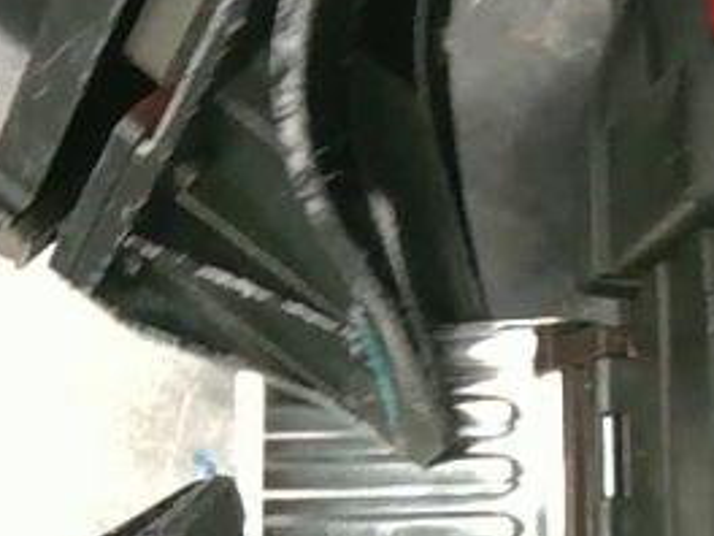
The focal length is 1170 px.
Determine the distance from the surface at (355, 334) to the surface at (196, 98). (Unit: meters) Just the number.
0.060
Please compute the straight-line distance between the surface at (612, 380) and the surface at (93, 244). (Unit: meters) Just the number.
0.101
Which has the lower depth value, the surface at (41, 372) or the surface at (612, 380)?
surface at (612, 380)
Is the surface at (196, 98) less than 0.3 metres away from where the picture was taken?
Yes.
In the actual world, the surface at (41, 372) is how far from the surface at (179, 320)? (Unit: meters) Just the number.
0.100
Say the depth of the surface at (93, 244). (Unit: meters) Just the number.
0.228
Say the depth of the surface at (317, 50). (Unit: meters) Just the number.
0.186
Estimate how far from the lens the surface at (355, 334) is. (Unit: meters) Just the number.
0.233
